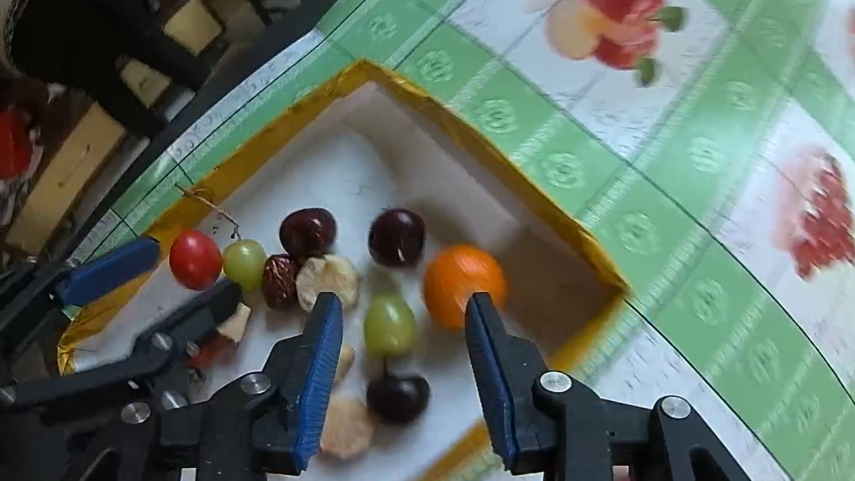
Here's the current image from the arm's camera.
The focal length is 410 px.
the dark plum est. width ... 3 cm
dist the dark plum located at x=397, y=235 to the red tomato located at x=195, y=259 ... 10 cm
